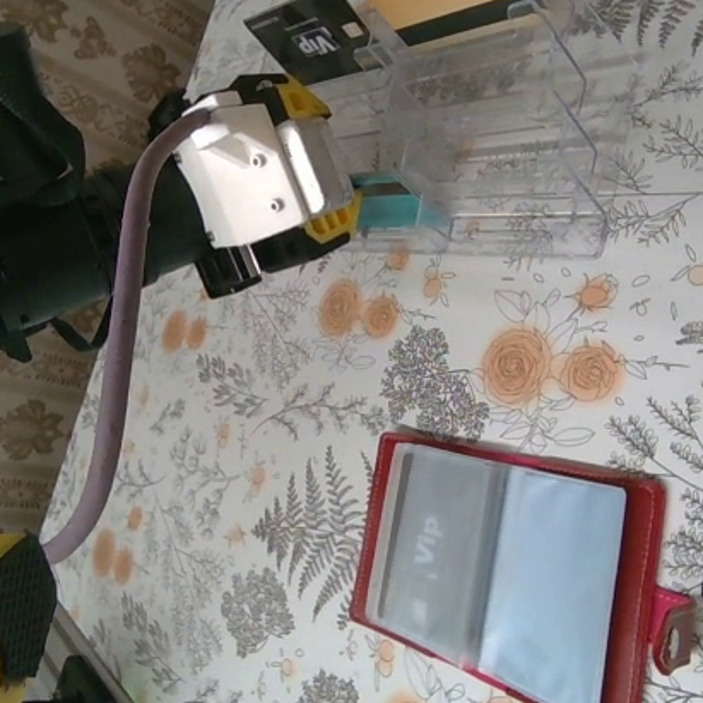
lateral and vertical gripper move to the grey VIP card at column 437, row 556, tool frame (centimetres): 3.2 to the right and 18.2 down
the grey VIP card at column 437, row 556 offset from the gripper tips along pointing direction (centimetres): 17.9
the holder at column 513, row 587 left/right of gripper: right
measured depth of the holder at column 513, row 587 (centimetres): 30.0
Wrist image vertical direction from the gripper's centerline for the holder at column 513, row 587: down
